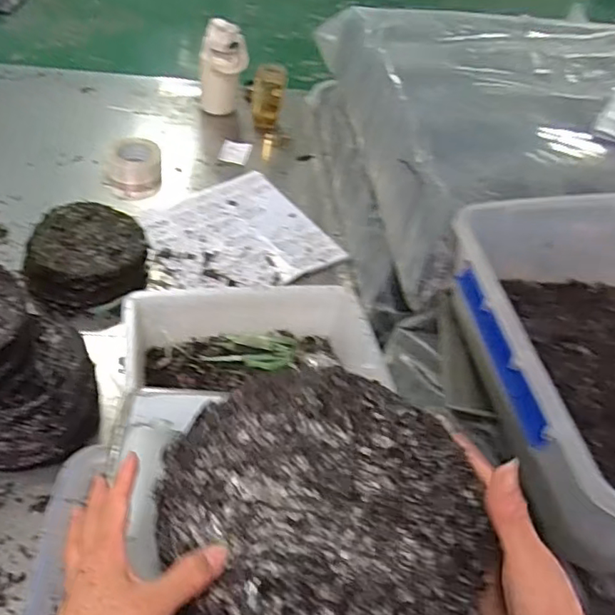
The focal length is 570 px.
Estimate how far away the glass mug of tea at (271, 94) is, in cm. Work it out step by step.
Opposite edges: (276, 64), (259, 132)
Physical span: about 17.7 cm
Span in the image = sqrt((276 - 259)^2 + (132 - 64)^2) = 70 px
Distance = focal length * physical span / span in the image = 570 * 17.7 / 70 = 144.1 cm
